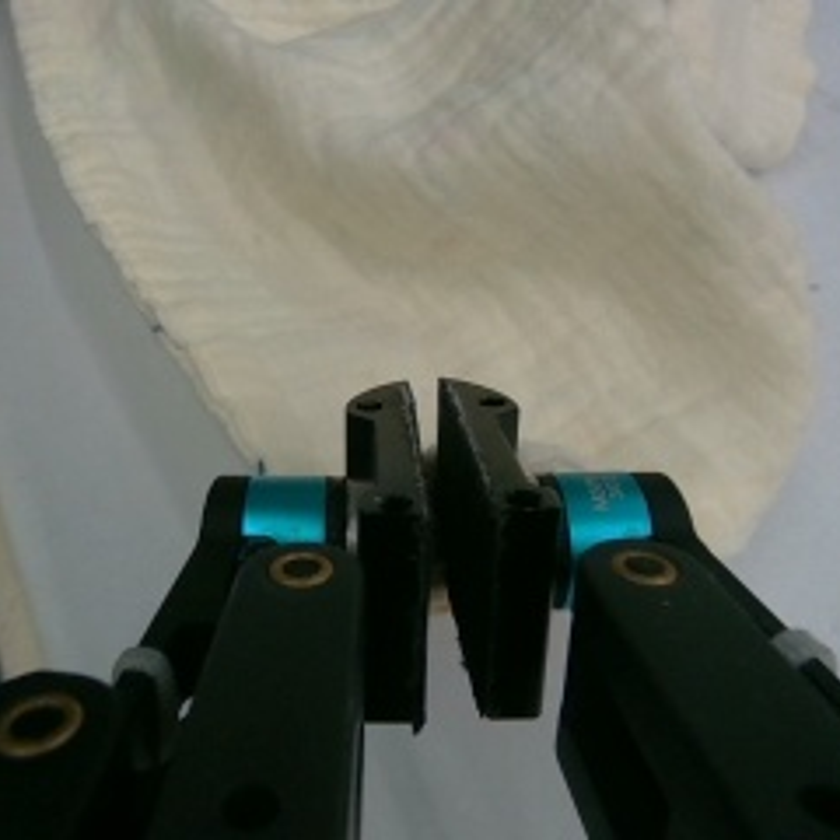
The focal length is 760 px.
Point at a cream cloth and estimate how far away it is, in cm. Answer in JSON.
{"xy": [414, 190], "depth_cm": 18.1}
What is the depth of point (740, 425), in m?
0.16
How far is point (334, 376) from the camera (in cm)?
16.3
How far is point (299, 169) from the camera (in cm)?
18.8
